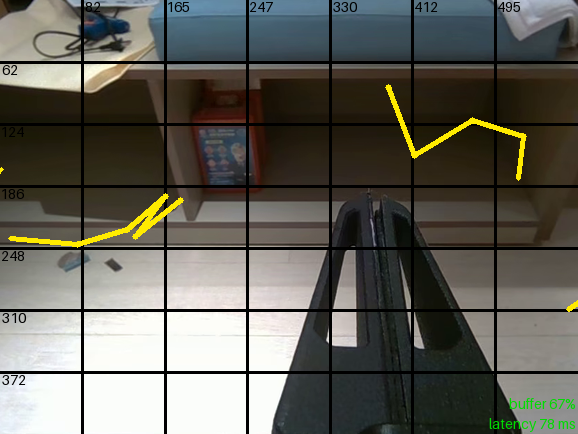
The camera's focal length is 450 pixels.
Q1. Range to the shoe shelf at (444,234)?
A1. I'd estimate 100.6 centimetres.

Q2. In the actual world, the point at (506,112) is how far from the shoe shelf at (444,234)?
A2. I get 41.8 centimetres.

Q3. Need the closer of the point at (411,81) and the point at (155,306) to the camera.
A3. It looks like the point at (155,306) is nearer.

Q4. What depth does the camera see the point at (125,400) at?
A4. Its depth is about 80.6 centimetres.

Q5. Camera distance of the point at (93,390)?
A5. Around 82.6 centimetres.

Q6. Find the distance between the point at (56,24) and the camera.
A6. Depth: 97.4 centimetres.

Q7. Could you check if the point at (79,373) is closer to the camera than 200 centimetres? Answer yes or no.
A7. yes

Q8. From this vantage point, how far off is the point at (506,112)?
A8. 116.0 centimetres from the camera.

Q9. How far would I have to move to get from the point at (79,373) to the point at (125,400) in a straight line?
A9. About 11.4 centimetres apart.

